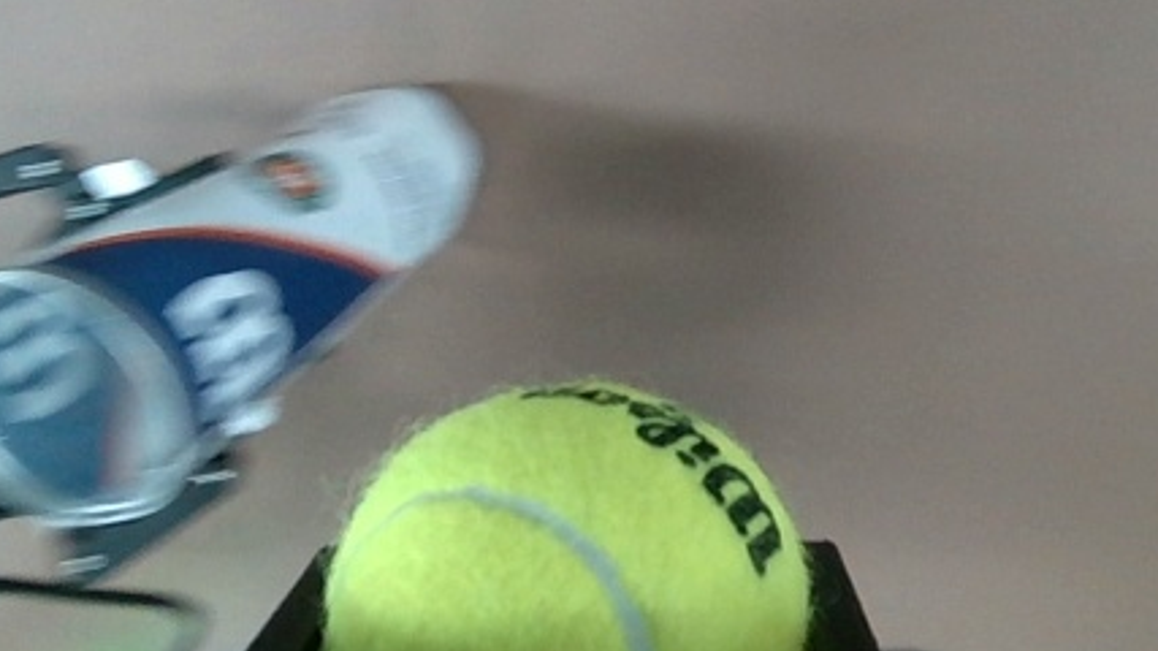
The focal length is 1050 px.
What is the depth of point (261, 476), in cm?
58.1
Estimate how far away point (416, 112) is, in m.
0.421
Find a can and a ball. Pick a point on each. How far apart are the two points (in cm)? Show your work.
Can: pixel (180, 318), depth: about 29.0 cm
Ball: pixel (568, 619), depth: about 11.9 cm
Difference across the image: about 12.1 cm
Depth difference = 29.0 - 11.9 = 17.1 cm
Total distance = sqrt(difference across the image^2 + depth difference^2) = sqrt(12.1^2 + 17.1^2) = 20.9 cm
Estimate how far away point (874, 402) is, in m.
0.414
